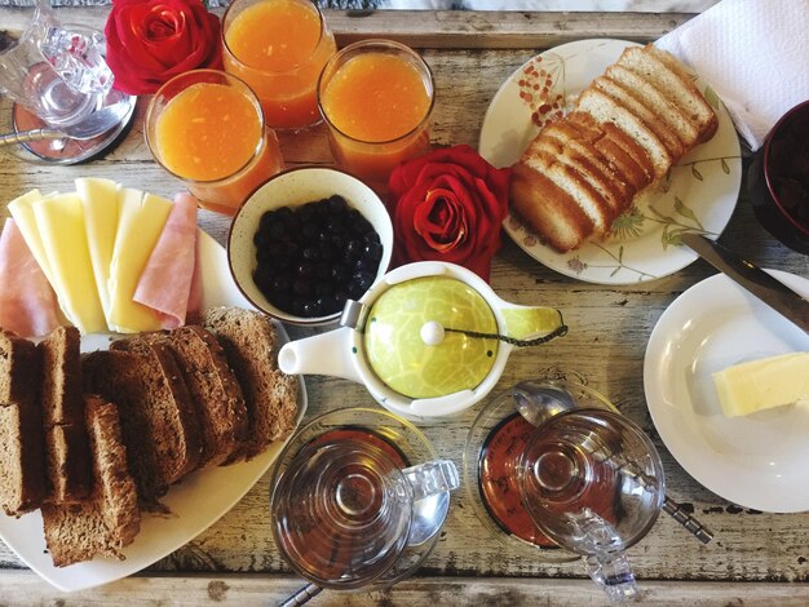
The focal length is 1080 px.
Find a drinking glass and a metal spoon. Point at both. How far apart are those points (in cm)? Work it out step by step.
Drinking glass: at (358, 499), depth: about 67.1 cm
Metal spoon: at (561, 402), depth: about 68.9 cm
Difference across the image: about 14.2 cm
Depth difference = 68.9 - 67.1 = 1.8 cm
Distance = sqrt(difference across the image^2 + depth difference^2) = sqrt(14.2^2 + 1.8^2) = 14.3 cm
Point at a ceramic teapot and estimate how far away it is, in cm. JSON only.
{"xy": [425, 341], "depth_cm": 60.8}
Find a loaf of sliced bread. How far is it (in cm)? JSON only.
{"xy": [610, 146], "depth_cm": 71.1}
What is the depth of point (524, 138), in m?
0.744
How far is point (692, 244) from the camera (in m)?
0.708
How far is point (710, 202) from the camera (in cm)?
72.2
